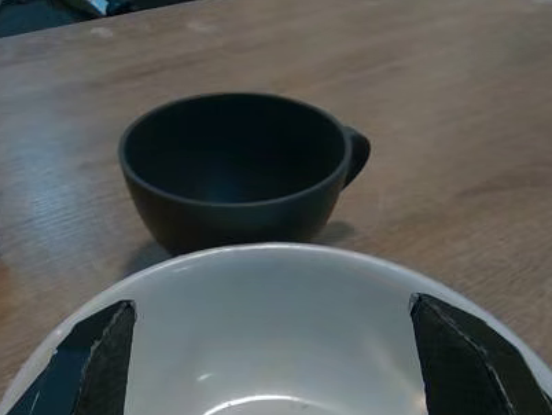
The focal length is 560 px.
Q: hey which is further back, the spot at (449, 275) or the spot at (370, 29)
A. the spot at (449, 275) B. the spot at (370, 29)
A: B. the spot at (370, 29)
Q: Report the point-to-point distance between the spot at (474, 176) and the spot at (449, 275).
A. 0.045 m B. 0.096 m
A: B. 0.096 m
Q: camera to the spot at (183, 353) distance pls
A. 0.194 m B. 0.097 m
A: A. 0.194 m
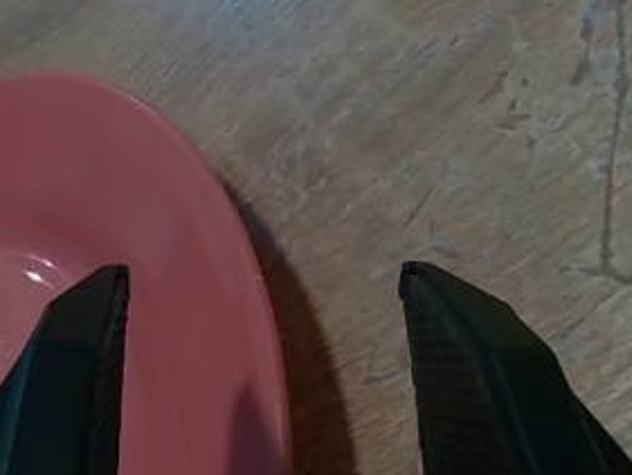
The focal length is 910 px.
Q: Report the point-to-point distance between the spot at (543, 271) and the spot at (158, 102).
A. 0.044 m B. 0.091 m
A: B. 0.091 m
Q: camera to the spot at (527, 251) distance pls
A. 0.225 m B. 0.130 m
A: B. 0.130 m
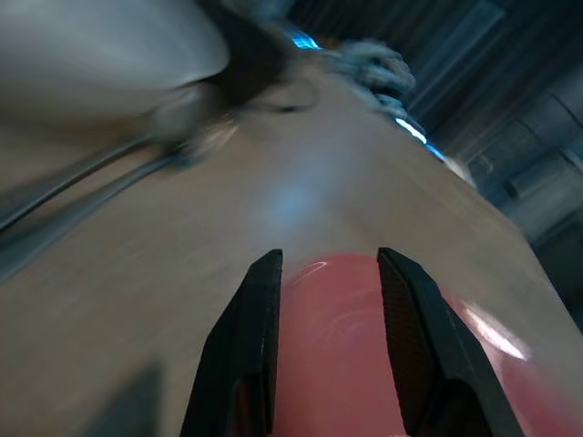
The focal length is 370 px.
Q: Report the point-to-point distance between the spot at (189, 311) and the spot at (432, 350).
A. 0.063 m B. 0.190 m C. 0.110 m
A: C. 0.110 m
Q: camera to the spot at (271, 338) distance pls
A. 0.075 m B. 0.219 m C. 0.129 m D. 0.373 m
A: A. 0.075 m
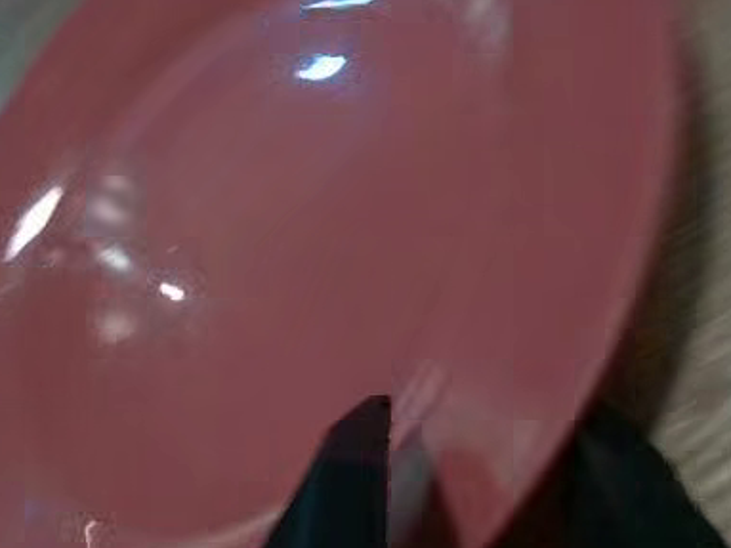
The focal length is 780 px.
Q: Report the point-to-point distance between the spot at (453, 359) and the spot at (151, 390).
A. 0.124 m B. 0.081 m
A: B. 0.081 m
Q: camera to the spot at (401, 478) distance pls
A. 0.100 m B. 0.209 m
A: A. 0.100 m
